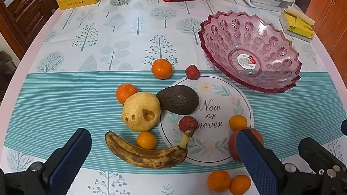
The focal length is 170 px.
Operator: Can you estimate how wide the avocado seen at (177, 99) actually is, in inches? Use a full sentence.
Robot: The avocado seen at (177, 99) measures 2.1 inches across.
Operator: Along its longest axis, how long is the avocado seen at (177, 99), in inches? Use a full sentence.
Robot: The maximum extent of the avocado seen at (177, 99) is roughly 3.1 inches.
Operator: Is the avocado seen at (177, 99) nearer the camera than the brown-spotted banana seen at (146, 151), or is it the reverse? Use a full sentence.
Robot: Comparing the avocado seen at (177, 99) with the brown-spotted banana seen at (146, 151), the nearer to the camera is the brown-spotted banana.
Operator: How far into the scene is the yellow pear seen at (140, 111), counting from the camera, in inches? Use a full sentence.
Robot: In this image, the depth of the yellow pear seen at (140, 111) is roughly 11.1 inches.
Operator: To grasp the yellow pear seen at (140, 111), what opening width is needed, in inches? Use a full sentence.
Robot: A gripper closing on the yellow pear seen at (140, 111) needs an opening of about 2.6 inches.
